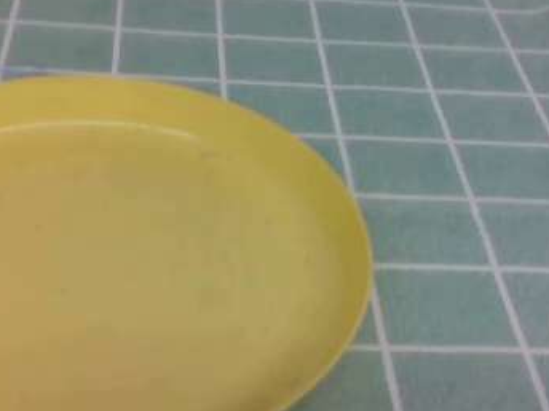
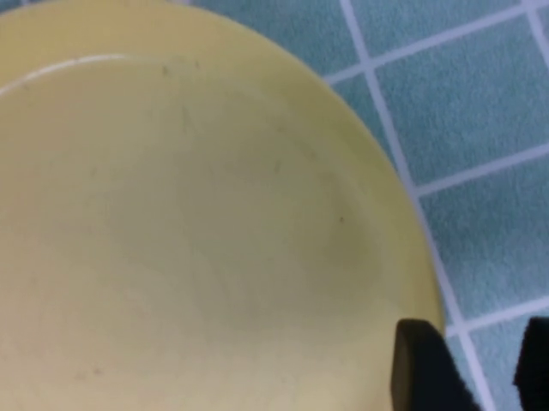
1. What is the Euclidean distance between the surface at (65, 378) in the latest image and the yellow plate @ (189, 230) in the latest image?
2.5 inches
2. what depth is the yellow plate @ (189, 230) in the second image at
6.7 inches
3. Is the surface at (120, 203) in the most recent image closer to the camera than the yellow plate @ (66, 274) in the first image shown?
yes
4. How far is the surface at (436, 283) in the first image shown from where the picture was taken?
13.6 inches
